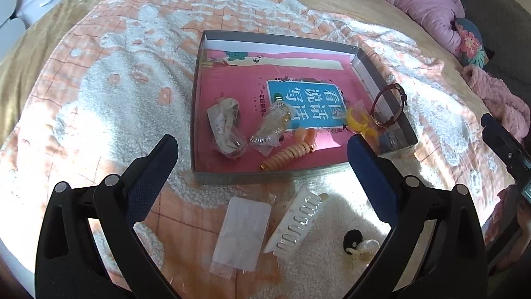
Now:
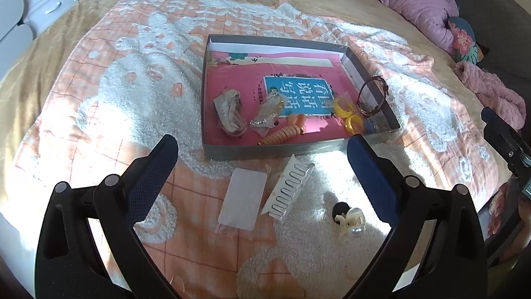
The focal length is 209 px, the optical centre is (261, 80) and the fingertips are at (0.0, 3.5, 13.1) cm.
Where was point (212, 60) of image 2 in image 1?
[207, 60]
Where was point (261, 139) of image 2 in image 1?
[263, 160]
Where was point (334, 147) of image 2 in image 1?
[347, 167]
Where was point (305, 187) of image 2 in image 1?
[316, 221]
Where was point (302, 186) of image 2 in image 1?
[313, 222]
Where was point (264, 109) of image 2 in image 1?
[267, 122]
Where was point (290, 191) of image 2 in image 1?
[298, 228]
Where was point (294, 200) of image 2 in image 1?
[303, 237]
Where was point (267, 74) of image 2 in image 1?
[270, 78]
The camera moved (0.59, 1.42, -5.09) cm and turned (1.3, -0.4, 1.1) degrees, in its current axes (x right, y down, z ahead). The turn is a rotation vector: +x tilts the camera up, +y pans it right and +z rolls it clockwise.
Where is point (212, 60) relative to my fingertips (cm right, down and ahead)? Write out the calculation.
Match in image 1: (207, 60)
Lens distortion: small
With the camera's turn undone = (207, 60) rotated by (-1.3, 0.4, -1.1) degrees = (208, 66)
Disparity in y = 66 − 60 = 6 px, too small to triangulate
Depth ≈ 37.0 cm
Right of the camera = (x − centre x) × depth / focal length = (212 − 261) × 37.0 / 209 = -8.7 cm
Down from the camera = (y − centre y) × depth / focal length = (60 − 80) × 37.0 / 209 = -3.5 cm
Offset = (right, down, depth) − fingertips = (-8.7, -3.5, 37.0) − (0.0, 3.5, 13.1) = (-8.7, -7.0, 23.9) cm
If I closed now, would that point be between the fingertips? no
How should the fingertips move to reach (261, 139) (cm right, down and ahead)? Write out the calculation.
Match in image 1: (263, 160)
Lens distortion: too large to triangulate
Depth ≈ 25.6 cm
Right of the camera ≈ 0.0 cm
Down from the camera ≈ 7.4 cm
Offset = (right, down, depth) − fingertips = (0.0, 7.4, 25.6) − (0.0, 3.5, 13.1) = (0.0, 3.9, 12.5) cm
If I closed now, would that point be between the fingertips? no
